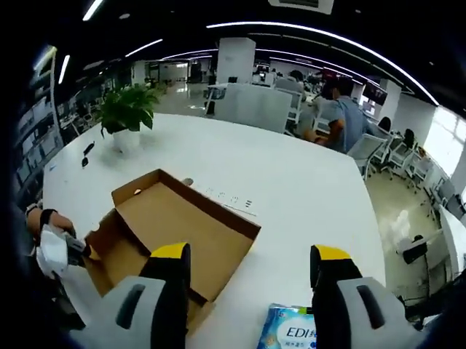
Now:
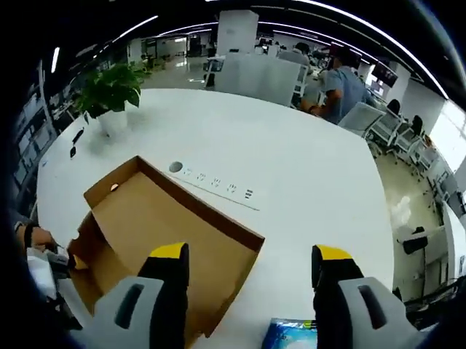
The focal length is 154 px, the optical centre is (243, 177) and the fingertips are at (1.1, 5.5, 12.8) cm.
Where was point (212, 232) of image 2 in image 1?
[220, 226]
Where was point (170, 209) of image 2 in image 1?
[187, 210]
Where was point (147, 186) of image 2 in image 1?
[166, 193]
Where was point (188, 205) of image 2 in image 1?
[202, 206]
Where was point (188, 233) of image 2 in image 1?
[201, 226]
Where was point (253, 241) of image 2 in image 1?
[251, 230]
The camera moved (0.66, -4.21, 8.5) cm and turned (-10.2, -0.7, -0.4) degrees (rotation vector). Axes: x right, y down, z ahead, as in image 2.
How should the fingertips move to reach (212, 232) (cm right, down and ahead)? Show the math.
In image 1: (220, 226)
Lens distortion: small
Corrected for the turn = (220, 226) rotated by (10.2, 0.7, 0.4) degrees = (223, 197)
Disparity in y = 197 - 232 = -35 px
Pixels from centre = 197 - 177 = 20 px
Depth = (focal length * move down - pixels from centre * move ahead) / disparity = (154 * (-4.21) - 20 * 8.5) / (-35) = (-648.34 - 170) / (-35) = -818.34 / (-35) = 23.4 cm
Right of the camera: about -5.0 cm
Down from the camera: about 8.9 cm
Offset = (right, down, depth) - fingertips = (-5.0, 8.9, 23.4) - (1.1, 5.5, 12.8) = (-6.1, 3.4, 10.6) cm
Between the fingers? no
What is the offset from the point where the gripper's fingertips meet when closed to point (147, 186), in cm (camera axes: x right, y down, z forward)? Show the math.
In image 1: (166, 193)
Lens distortion: too large to triangulate
Depth by eye: about 26.4 cm
Right of the camera: about -19.3 cm
Down from the camera: about 1.9 cm
Offset = (right, down, depth) - fingertips = (-19.3, 1.9, 26.4) - (1.1, 5.5, 12.8) = (-20.4, -3.6, 13.6) cm
Between the fingers? no
